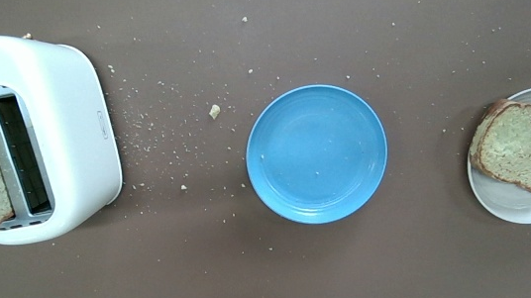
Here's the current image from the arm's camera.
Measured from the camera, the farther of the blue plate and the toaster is the blue plate.
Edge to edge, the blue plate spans 19.6 cm.
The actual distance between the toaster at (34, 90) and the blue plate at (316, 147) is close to 36.0 cm.
